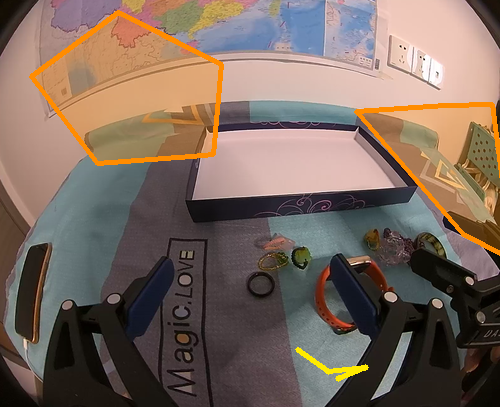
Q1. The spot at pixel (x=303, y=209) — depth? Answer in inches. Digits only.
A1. 7.9

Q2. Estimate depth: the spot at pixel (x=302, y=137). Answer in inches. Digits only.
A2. 12.9

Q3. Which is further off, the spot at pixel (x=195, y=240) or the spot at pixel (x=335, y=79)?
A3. spot at pixel (x=335, y=79)

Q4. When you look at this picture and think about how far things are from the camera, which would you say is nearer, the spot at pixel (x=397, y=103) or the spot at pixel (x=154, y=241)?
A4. spot at pixel (x=154, y=241)

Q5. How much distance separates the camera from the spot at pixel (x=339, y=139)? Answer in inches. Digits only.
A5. 13.0

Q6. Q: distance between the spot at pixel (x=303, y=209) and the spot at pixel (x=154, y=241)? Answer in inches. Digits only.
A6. 6.3

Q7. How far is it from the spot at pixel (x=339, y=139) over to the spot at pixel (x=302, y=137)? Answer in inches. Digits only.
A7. 3.0

